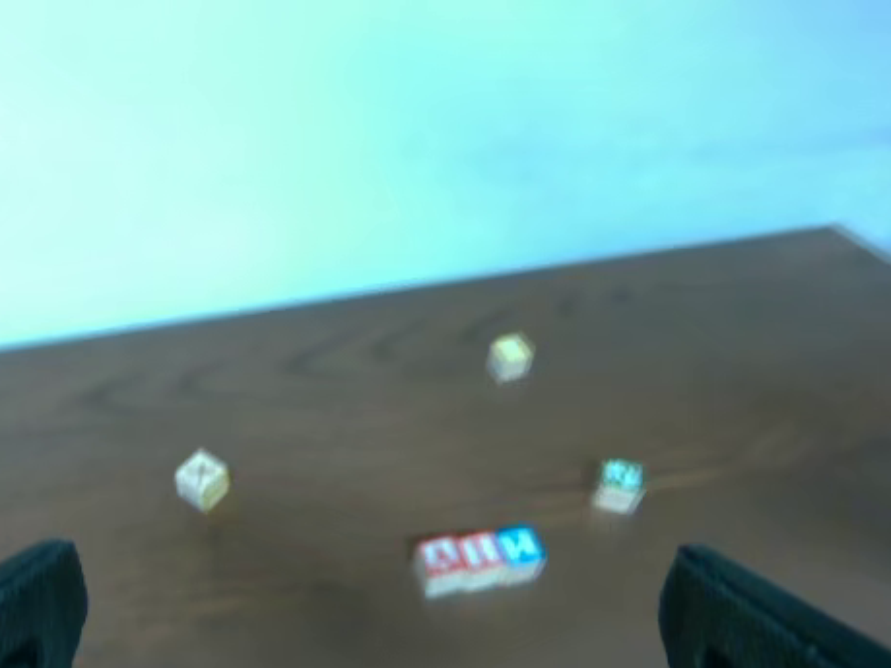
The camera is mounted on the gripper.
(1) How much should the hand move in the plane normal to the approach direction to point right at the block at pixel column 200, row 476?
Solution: 134 mm to the left; 241 mm down.
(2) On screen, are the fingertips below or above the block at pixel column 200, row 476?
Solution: Below.
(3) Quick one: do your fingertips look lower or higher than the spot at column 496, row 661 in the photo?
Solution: Higher.
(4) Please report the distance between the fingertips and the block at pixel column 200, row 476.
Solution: 436 mm.
